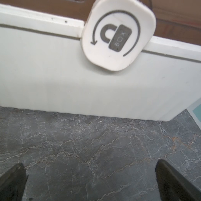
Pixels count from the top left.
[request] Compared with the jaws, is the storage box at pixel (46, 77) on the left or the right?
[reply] left
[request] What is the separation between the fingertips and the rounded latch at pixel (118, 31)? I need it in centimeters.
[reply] 10.4
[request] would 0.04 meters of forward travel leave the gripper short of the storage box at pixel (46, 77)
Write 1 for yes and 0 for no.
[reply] 1
